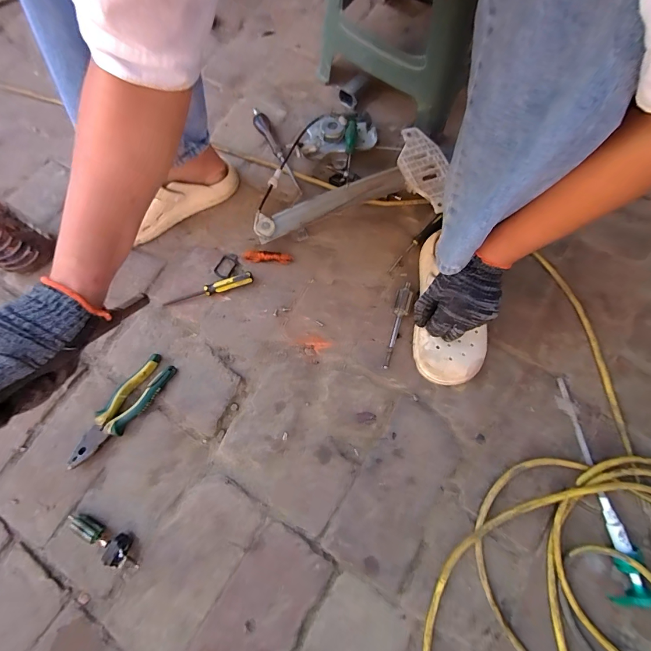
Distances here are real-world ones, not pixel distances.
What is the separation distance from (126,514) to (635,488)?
689mm

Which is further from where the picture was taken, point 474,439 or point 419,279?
point 419,279

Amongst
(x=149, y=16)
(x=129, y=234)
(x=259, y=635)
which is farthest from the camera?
(x=259, y=635)

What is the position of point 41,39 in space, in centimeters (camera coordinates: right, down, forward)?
(-27.3, -27.5, 33.0)

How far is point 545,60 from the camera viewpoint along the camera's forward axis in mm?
254

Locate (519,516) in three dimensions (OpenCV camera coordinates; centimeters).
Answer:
(25.6, 25.2, 45.2)

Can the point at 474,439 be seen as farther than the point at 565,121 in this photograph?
Yes

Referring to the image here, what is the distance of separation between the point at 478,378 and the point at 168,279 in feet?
1.76

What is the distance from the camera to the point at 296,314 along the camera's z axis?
1.892 ft

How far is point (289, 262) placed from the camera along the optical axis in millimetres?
598

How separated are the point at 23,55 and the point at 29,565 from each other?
1002mm

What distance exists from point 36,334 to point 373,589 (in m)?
0.48

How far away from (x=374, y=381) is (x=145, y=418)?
359mm

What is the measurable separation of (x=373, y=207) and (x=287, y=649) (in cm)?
66.9

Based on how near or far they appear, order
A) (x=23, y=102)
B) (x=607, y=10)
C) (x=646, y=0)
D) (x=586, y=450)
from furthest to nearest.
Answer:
(x=23, y=102) → (x=586, y=450) → (x=607, y=10) → (x=646, y=0)

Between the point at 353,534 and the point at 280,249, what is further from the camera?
the point at 280,249

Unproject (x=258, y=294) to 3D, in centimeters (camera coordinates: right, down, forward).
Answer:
(-11.5, -5.3, 58.8)

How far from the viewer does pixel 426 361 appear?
492 mm

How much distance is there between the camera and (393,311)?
0.56m

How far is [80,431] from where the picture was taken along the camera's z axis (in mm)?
526

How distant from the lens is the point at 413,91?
59.4 centimetres

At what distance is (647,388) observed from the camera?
534 mm

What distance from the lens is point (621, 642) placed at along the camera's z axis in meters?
0.41
